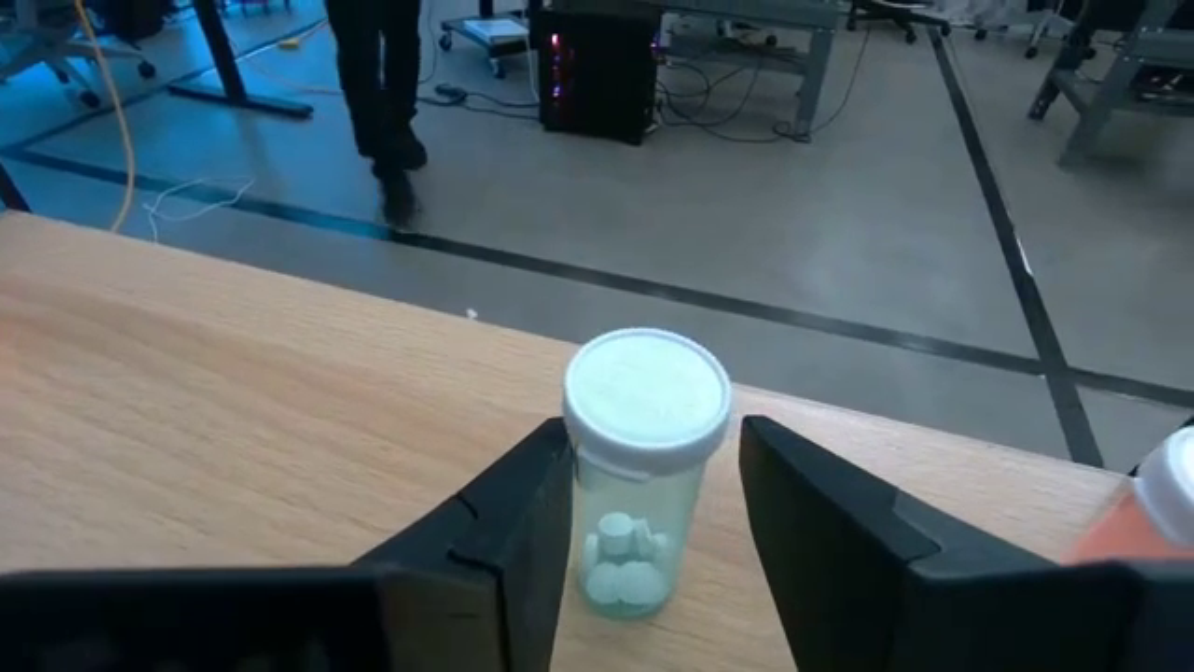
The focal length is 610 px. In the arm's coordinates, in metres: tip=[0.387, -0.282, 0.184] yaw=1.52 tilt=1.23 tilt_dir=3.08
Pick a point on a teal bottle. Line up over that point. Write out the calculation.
Teal bottle: at (642, 488)
Spot straight below the gripper: (668, 438)
Error right in the image: about -0.005 m
Error up in the image: about -0.013 m
Image right, in the arm's axes = (cos(yaw), sin(yaw)) = (cos(1.52), sin(1.52)) = (0.051, 0.999)
Image up, in the arm's axes = (-sin(yaw), cos(yaw)) = (-0.999, 0.051)
Move = error right * image right + error up * image up = -0.005 * (0.051, 0.999) + (-0.013) * (-0.999, 0.051) = (0.013, -0.006) m
Target = tip + move = (0.387, -0.282) + (0.013, -0.006) = (0.400, -0.288) m
Distance to move = sqrt(0.013^2 + (-0.006)^2) = 0.014 m
Lined up already (within 0.02 m)? 0.014 < 0.02, so yes
